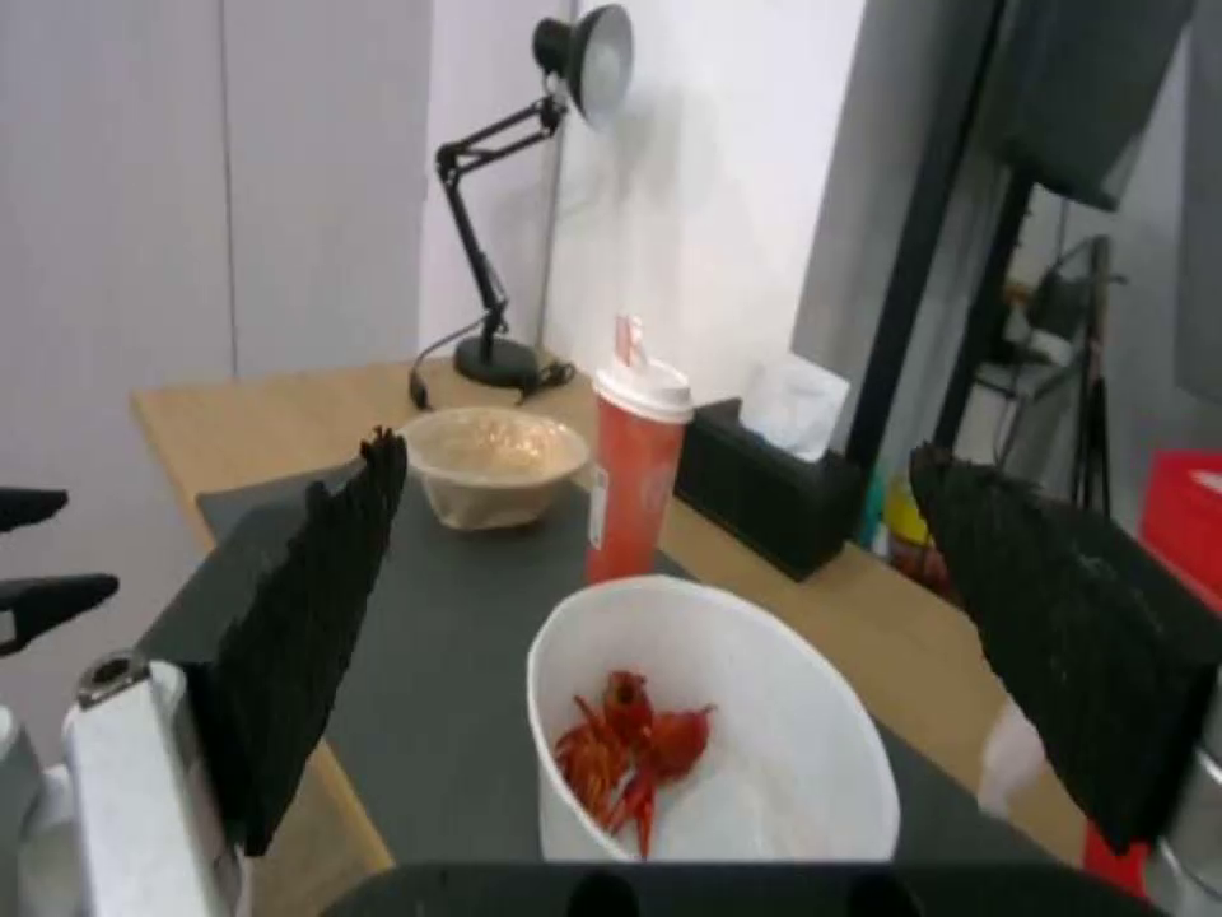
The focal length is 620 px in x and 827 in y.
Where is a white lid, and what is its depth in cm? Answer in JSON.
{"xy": [651, 390], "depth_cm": 50.0}
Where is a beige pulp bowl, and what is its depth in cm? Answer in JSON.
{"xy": [472, 454], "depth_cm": 70.9}
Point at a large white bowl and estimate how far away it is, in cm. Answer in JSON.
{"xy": [791, 781], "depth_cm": 44.4}
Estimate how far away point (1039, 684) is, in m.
0.09
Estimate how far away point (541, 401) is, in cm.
100.6
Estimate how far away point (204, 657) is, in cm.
6.9
